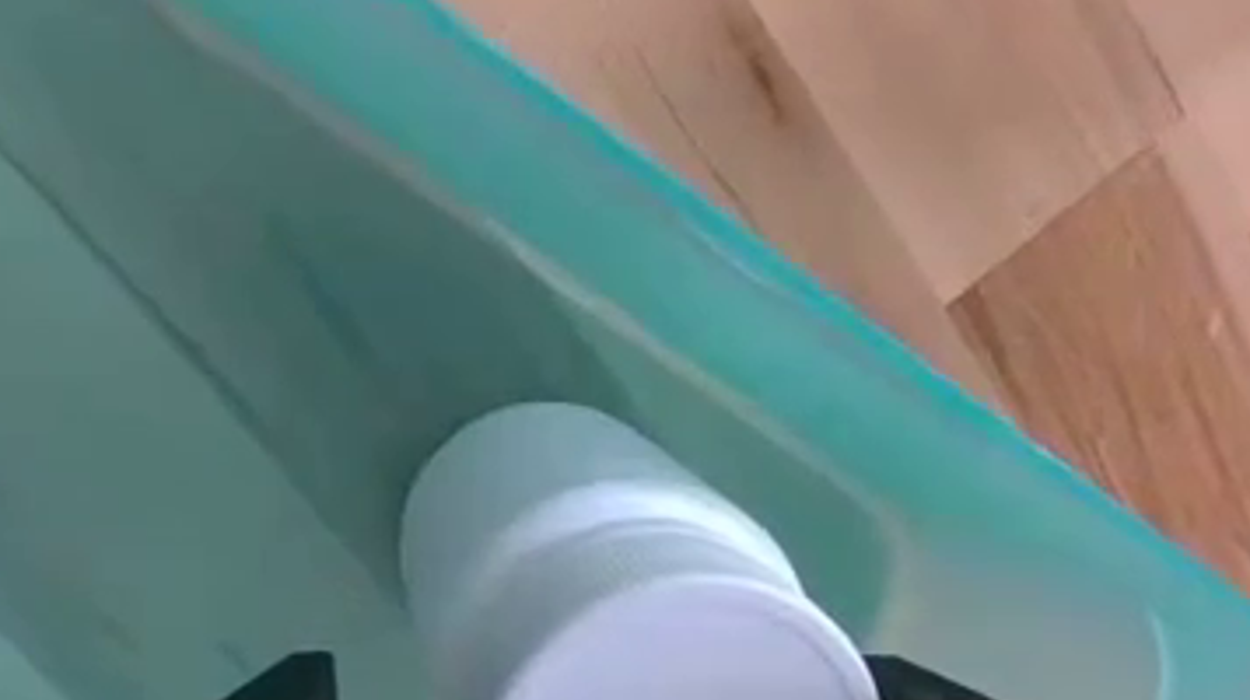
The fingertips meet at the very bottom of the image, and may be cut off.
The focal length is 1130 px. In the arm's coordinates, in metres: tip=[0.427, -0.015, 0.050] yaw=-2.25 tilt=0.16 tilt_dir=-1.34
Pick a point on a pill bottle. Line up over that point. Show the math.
Pill bottle: at (632, 684)
Where the gripper would land: (614, 696)
Offset right in the picture ~ -0.003 m
Offset up in the picture ~ 0.008 m
Picture right, in the arm's axes = (cos(yaw), sin(yaw)) = (cos(-2.25), sin(-2.25)) = (-0.628, -0.778)
Picture up, in the arm's axes = (-sin(yaw), cos(yaw)) = (0.778, -0.628)
Move = offset right * picture right + offset up * picture up = -0.003 * (-0.628, -0.778) + 0.008 * (0.778, -0.628) = (0.008, -0.003) m
Target = tip + move = (0.427, -0.015) + (0.008, -0.003) = (0.435, -0.018) m
Distance to move = sqrt(0.008**2 + (-0.003)**2) = 0.009 m
Lined up already (within 0.02 m)? 0.009 < 0.02, so yes
